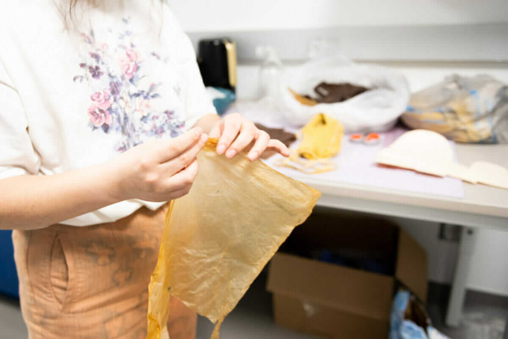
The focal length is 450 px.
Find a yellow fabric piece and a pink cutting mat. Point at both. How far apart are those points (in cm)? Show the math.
Yellow fabric piece: pixel (305, 164), depth ≈ 139.6 cm
Pink cutting mat: pixel (376, 174), depth ≈ 134.0 cm
Gap across the image ≈ 20.7 cm
Depth gap = 139.6 − 134.0 = 5.6 cm
Total distance = √(gap across the image² + depth gap²) = √(20.7² + 5.6²) = 21.4 cm
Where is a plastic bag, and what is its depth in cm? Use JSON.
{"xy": [351, 109], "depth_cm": 159.8}
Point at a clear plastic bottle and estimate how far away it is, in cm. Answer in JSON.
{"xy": [269, 71], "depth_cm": 203.8}
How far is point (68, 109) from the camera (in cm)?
93.5
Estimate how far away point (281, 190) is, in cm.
99.9
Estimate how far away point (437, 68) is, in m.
1.866
